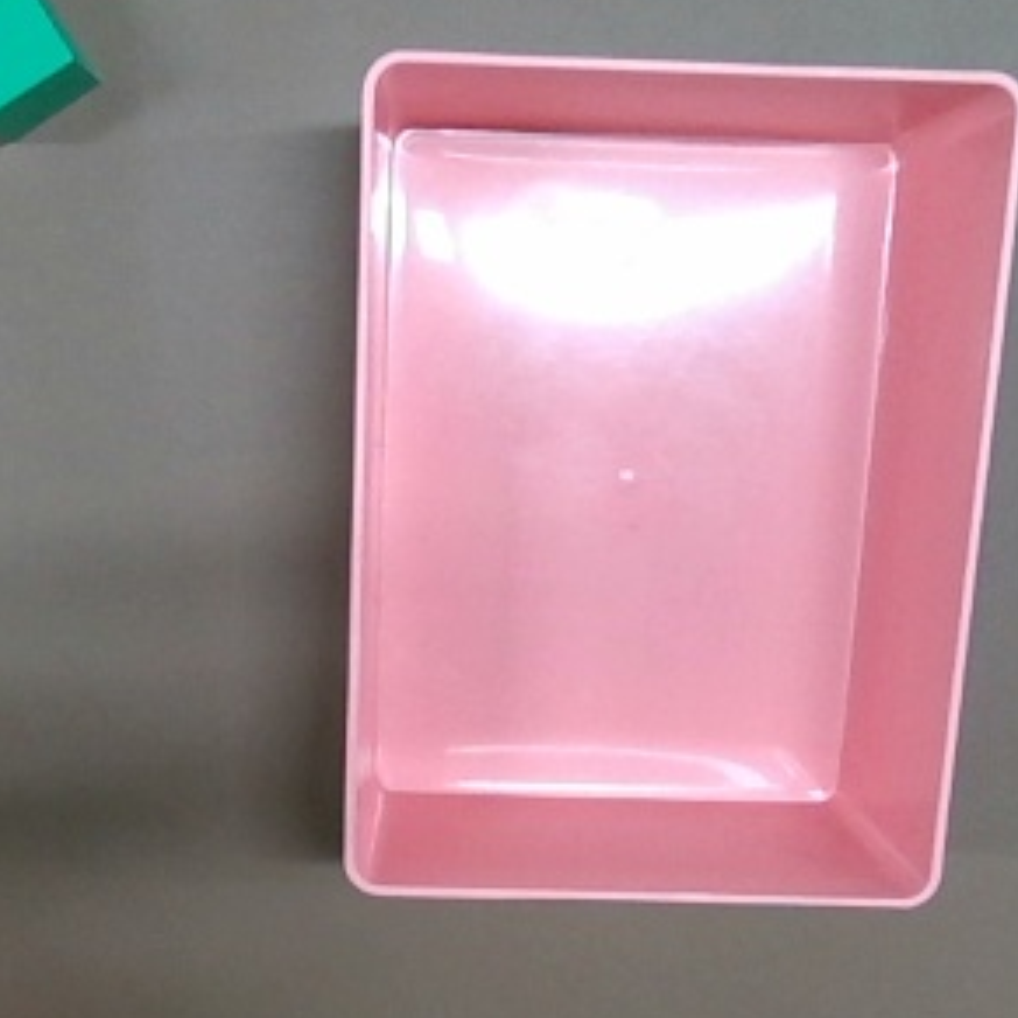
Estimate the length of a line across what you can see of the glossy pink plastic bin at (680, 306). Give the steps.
Actual span: about 31.9 cm
Opposite edges: (670, 898), (695, 69)
Span in pixels = sqrt((695 - 670)^2 + (898 - 69)^2) = 829 px
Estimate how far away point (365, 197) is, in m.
0.49
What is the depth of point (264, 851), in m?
0.65
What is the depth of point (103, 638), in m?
0.62
